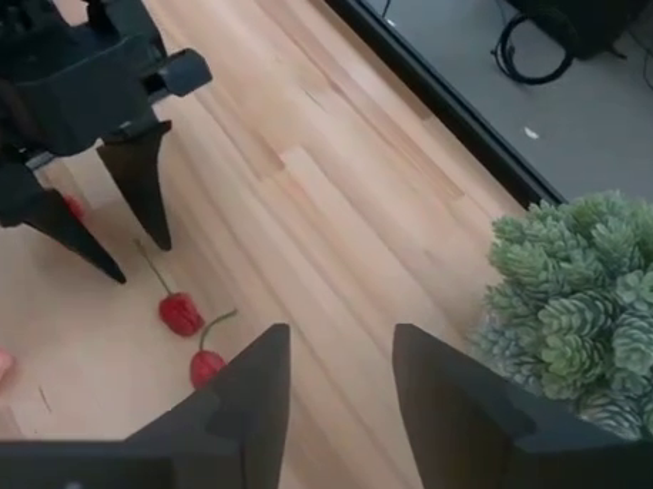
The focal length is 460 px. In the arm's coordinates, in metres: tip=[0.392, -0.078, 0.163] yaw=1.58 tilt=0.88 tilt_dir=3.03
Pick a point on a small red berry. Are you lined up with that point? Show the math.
Small red berry: pixel (208, 357)
Going straight down, the gripper lands at: (279, 444)
Offset right in the picture ≈ -0.043 m
Offset up in the picture ≈ 0.042 m
Picture right, in the arm's axes = (cos(yaw), sin(yaw)) = (cos(1.58), sin(1.58)) = (-0.009, 1.000)
Picture up, in the arm's axes = (-sin(yaw), cos(yaw)) = (-1.000, -0.009)
Move = offset right * picture right + offset up * picture up = -0.043 * (-0.009, 1.000) + 0.042 * (-1.000, -0.009) = (-0.042, -0.043) m
Target = tip + move = (0.392, -0.078) + (-0.042, -0.043) = (0.350, -0.121) m
Distance to move = sqrt((-0.042)^2 + (-0.043)^2) = 0.060 m
Lined up (within 0.02 m)? 0.060 >= 0.02, so no
